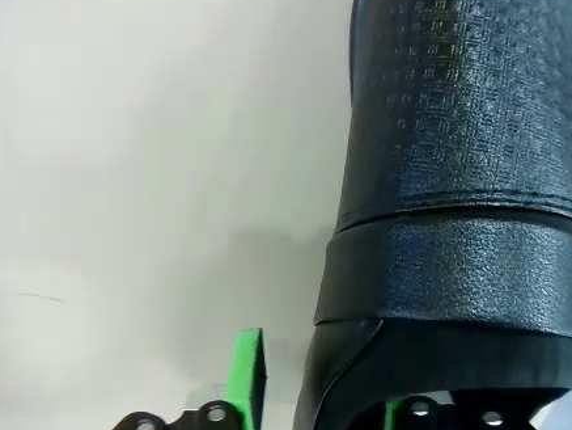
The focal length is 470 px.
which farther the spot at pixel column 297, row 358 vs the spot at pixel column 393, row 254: The spot at pixel column 297, row 358.
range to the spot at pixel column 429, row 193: 10.1 cm.
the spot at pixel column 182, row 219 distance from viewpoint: 18.5 cm.
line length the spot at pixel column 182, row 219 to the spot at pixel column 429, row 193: 11.1 cm.
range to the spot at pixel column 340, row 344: 10.6 cm.
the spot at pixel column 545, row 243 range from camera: 8.8 cm.
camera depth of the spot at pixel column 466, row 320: 8.8 cm.
